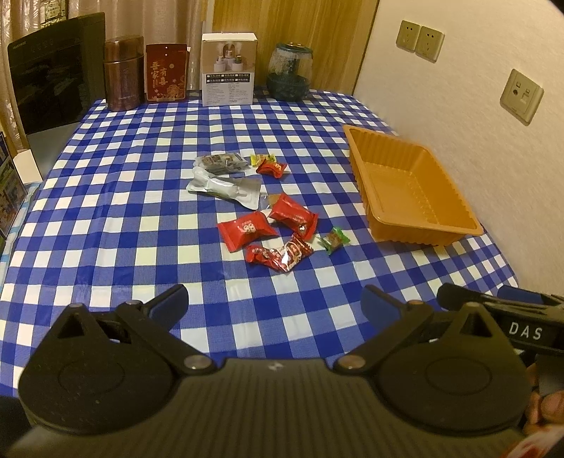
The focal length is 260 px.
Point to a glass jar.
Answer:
[290,72]

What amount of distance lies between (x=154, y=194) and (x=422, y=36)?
0.74m

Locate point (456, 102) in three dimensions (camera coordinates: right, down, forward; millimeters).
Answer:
(427, -282, 459)

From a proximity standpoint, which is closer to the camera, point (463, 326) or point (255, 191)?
point (463, 326)

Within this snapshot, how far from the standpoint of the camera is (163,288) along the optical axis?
0.900 ft

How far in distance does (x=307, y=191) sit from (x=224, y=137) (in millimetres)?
222

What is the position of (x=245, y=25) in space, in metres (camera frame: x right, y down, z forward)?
(-0.082, -0.554, 0.584)

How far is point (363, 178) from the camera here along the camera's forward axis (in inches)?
14.44

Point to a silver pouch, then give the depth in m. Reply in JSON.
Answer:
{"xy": [226, 187], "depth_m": 0.382}

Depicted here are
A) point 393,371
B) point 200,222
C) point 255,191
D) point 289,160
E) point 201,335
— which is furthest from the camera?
point 289,160

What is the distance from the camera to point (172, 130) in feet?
1.69

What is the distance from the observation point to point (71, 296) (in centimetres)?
23.5

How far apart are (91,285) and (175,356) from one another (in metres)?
0.27

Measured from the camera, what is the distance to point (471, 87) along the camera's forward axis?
0.41 metres

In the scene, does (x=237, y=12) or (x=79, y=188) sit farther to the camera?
(x=237, y=12)

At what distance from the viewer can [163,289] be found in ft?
0.89

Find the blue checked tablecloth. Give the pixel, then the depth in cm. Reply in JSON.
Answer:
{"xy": [123, 197], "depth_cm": 35.9}

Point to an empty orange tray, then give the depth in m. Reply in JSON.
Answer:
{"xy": [455, 231], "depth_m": 0.317}

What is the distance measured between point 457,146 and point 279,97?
0.49 metres

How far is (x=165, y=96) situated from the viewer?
0.59 metres

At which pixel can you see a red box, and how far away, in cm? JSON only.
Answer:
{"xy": [166, 72], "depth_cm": 54.4}

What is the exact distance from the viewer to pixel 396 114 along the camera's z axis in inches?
26.23

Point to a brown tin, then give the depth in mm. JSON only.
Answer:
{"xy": [123, 72], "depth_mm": 492}
